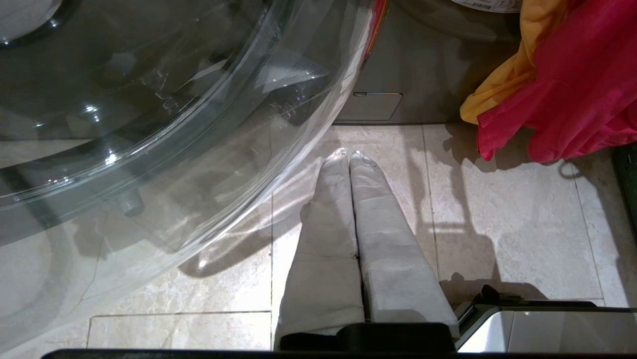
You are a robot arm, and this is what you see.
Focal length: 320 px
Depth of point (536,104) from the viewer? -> 48.6 cm
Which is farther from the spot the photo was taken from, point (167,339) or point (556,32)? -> point (167,339)
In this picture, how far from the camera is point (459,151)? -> 72.9 cm
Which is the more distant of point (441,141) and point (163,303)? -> point (441,141)
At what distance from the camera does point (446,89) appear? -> 58.5 cm
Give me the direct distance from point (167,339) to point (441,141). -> 70.2 cm
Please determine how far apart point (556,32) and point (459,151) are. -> 33.9 cm
